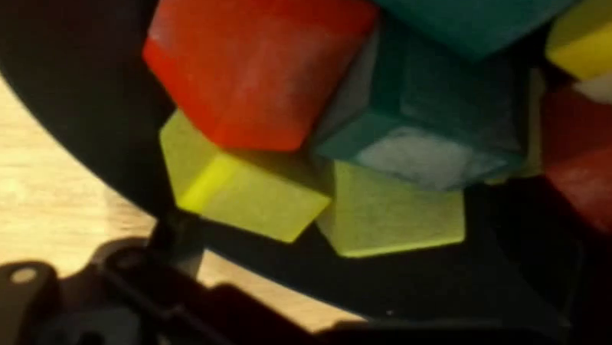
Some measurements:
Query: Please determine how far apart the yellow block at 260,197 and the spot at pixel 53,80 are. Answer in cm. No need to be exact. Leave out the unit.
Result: 6
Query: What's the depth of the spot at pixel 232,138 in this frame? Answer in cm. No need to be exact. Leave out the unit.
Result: 12
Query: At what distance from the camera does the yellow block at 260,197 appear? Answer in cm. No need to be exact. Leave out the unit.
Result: 13
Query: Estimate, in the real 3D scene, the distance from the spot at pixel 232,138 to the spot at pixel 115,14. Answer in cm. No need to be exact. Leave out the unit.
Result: 4
